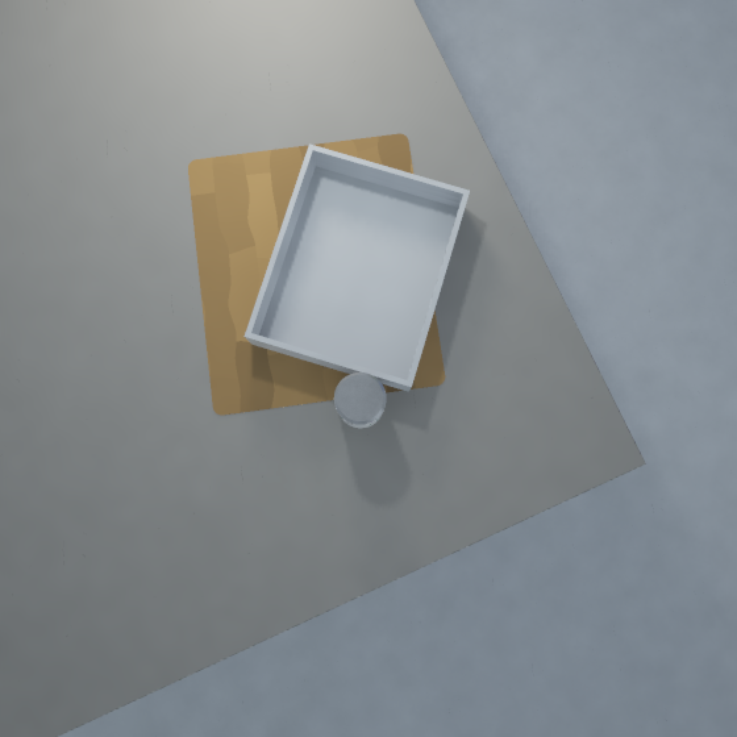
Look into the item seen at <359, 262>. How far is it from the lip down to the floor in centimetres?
5.6
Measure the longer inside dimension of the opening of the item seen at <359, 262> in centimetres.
30.4
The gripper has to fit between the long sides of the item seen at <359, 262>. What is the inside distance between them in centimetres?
24.4
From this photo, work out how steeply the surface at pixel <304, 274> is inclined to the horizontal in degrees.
0
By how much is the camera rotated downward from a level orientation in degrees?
82
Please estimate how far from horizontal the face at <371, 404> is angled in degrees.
0
